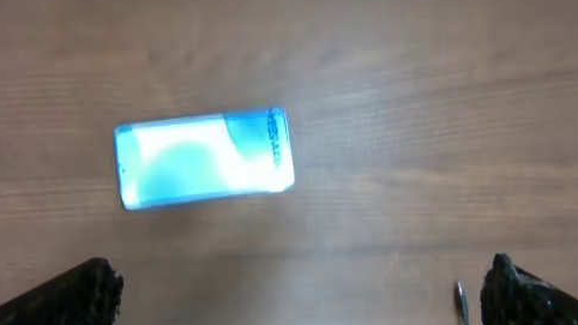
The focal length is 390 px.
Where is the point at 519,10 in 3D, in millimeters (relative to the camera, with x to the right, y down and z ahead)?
(250, -165, 401)

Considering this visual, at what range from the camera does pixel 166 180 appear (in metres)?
0.358

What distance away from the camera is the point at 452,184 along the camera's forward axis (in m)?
0.388

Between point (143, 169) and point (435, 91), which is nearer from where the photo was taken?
point (143, 169)

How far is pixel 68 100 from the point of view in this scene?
36.4cm

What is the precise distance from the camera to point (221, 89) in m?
0.374

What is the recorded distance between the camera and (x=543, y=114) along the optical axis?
39.8cm

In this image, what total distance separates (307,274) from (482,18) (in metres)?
0.320

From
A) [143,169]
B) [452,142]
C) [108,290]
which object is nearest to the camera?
[108,290]

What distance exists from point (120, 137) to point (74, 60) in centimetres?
8.7

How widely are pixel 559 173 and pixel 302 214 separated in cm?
27.5

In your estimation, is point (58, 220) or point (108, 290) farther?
point (58, 220)

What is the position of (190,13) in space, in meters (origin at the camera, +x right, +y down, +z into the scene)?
(-0.096, -0.144, 0.374)

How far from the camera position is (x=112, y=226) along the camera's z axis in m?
0.362

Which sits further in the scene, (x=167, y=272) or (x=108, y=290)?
(x=167, y=272)

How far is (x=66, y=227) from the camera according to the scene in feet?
1.179

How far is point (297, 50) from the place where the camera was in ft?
1.250

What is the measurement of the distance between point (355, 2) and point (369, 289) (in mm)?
285

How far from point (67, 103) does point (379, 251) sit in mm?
324

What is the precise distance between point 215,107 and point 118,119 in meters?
0.089

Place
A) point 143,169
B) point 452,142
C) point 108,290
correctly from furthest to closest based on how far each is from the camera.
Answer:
point 452,142, point 143,169, point 108,290

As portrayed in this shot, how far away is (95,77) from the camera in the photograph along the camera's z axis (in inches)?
14.40

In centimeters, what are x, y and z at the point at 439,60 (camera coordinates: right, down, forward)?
(15.6, -10.5, 39.1)
